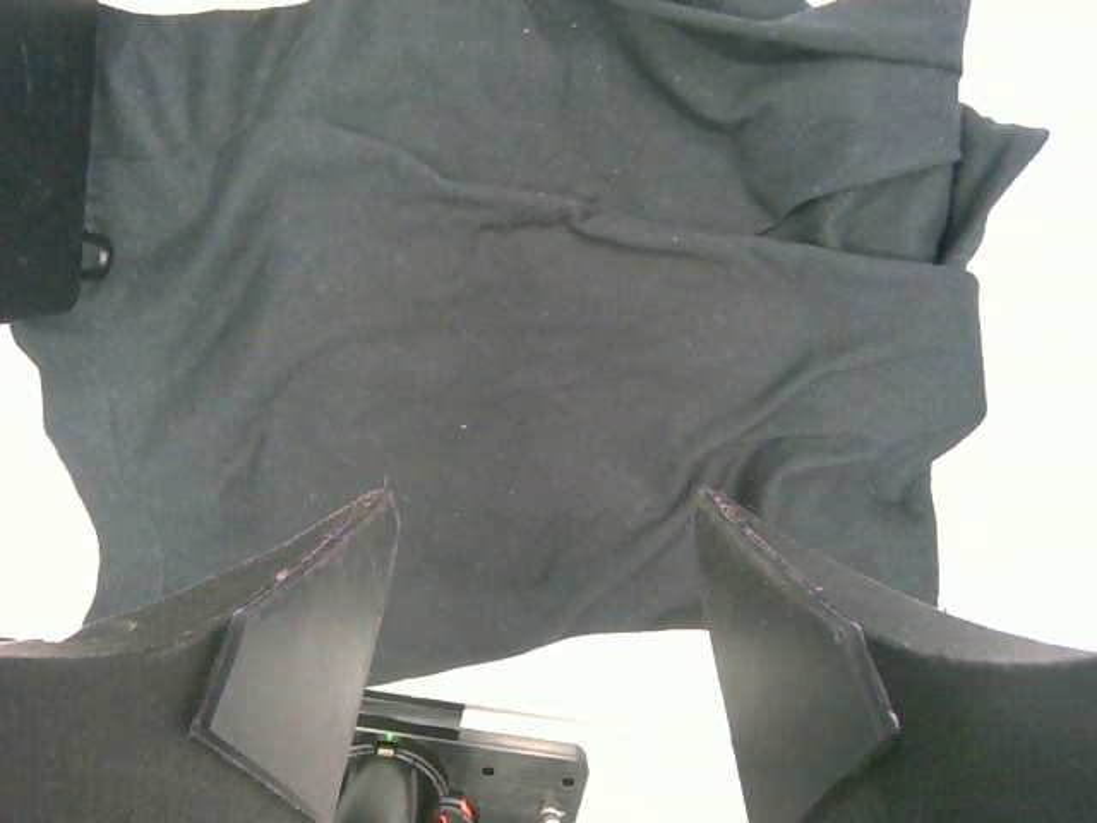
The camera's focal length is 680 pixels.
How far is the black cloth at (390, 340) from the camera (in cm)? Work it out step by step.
Real size ≈ 35.7 cm
Endpoints: (17, 340), (979, 340)
Size in the image = 979 - 17 = 962 px
Distance from the camera = focal length × real size / size in the image = 680 × 35.7 / 962 = 25.2 cm
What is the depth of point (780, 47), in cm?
19.8
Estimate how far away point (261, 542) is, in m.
0.272
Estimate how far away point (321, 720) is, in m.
0.103
